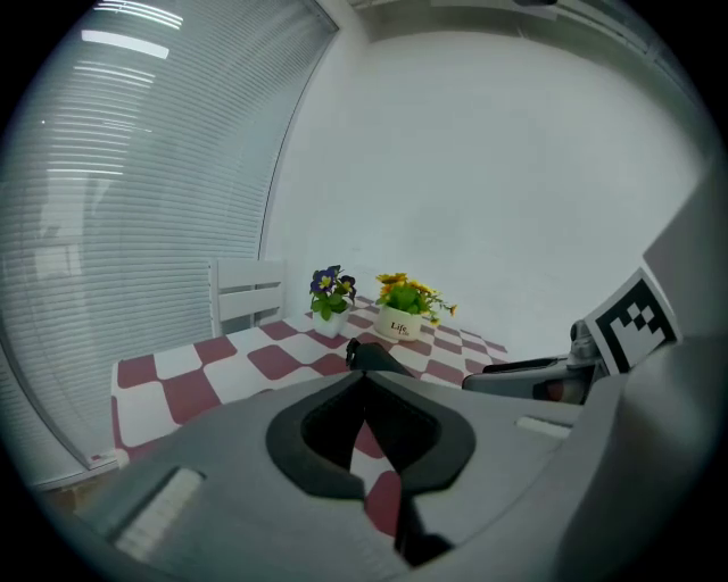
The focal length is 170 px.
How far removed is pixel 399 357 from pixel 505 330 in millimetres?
504

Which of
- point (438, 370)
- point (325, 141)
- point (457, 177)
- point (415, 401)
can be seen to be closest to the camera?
point (415, 401)

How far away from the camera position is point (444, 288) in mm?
633

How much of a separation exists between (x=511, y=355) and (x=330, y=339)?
69.3 centimetres

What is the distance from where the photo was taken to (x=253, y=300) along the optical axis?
0.676 metres

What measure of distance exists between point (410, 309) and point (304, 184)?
2.579ft

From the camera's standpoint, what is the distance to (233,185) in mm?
504

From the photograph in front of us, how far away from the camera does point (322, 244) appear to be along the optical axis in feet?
2.814

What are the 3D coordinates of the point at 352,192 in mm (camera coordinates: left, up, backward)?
(56, 467, -755)

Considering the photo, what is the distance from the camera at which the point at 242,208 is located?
22.49 inches

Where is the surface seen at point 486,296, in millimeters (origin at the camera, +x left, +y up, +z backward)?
(-461, -22, -568)

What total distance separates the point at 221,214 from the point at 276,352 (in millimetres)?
597

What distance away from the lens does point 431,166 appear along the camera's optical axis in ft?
1.945

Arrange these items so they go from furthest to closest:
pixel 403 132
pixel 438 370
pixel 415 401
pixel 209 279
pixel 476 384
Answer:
1. pixel 403 132
2. pixel 209 279
3. pixel 438 370
4. pixel 476 384
5. pixel 415 401

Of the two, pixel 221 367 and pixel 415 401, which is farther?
pixel 221 367

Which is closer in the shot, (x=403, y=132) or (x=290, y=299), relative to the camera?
(x=403, y=132)

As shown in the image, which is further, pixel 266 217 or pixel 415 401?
pixel 266 217

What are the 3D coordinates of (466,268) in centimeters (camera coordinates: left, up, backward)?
(-38.9, 8.1, -59.0)

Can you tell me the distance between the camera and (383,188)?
68.9 centimetres

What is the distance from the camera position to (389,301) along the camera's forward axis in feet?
1.467

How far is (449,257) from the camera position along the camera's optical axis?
2.012ft

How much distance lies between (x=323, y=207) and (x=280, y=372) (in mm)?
820

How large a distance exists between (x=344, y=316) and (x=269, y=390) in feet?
0.698
